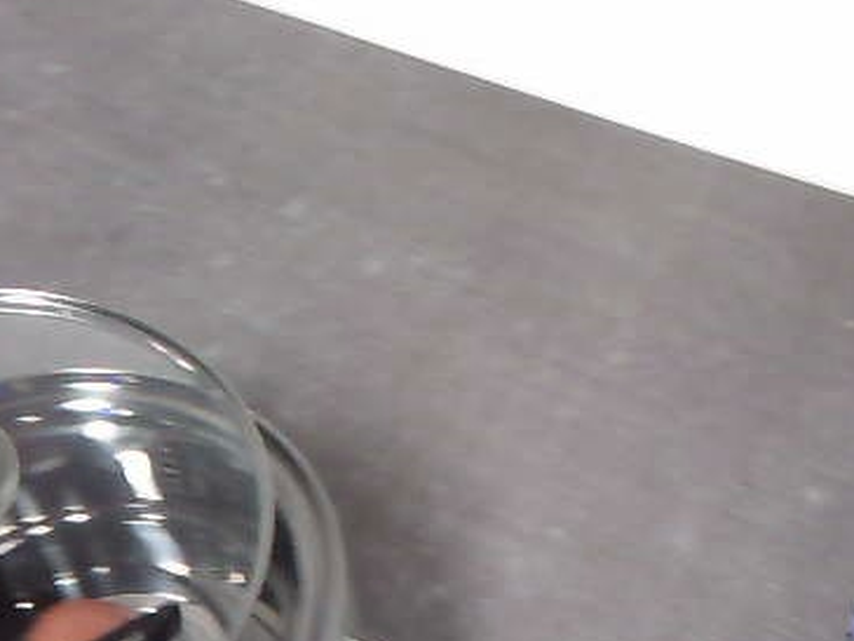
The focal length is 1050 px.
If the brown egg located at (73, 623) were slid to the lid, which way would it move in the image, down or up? up
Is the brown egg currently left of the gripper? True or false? true
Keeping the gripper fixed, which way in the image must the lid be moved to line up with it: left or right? right
